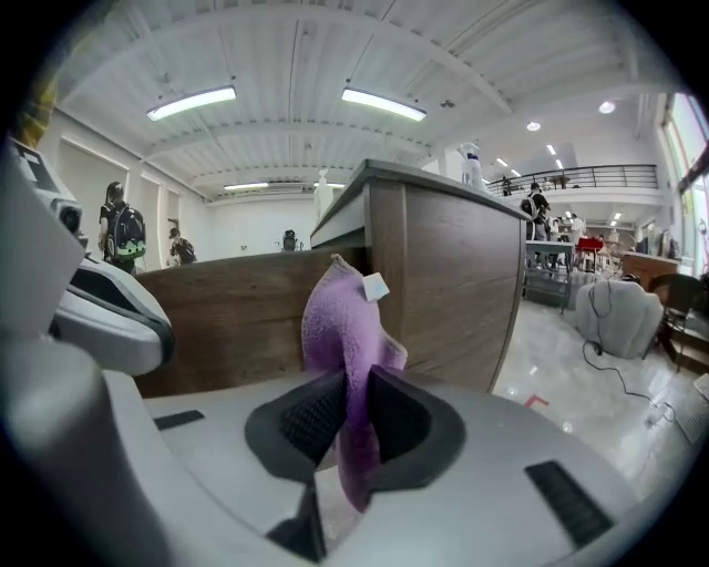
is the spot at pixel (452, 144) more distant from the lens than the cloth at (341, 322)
yes
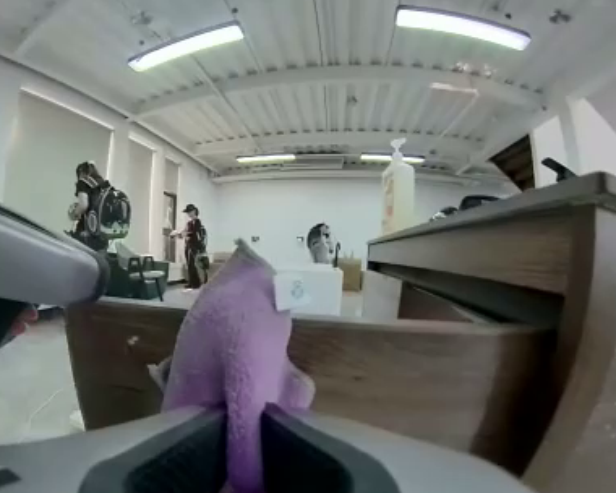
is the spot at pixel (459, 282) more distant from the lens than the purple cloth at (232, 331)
yes
